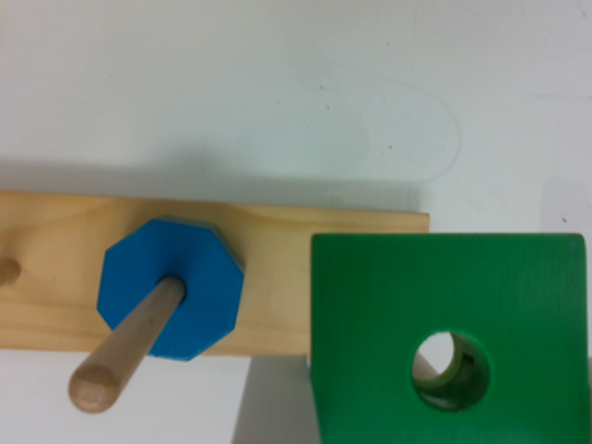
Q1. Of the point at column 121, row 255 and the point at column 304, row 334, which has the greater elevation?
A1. The point at column 121, row 255

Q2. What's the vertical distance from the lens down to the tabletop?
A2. Approx. 0.331 meters

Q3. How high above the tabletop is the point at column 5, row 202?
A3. Approx. 0.015 meters

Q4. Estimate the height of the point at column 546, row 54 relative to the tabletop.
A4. Approx. 0.000 meters

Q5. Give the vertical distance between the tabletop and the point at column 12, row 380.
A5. Approx. 0.000 meters

